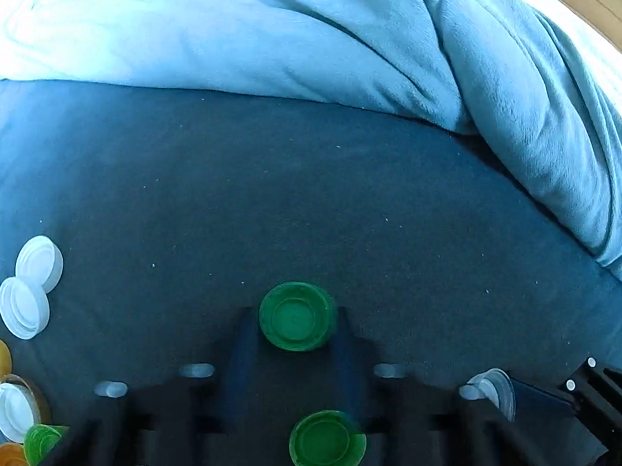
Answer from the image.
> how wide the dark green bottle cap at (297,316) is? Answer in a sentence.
To fit around the dark green bottle cap at (297,316), the fingers should spread 0.032m.
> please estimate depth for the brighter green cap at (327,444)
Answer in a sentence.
The camera sees the brighter green cap at (327,444) at a depth of 0.095m.
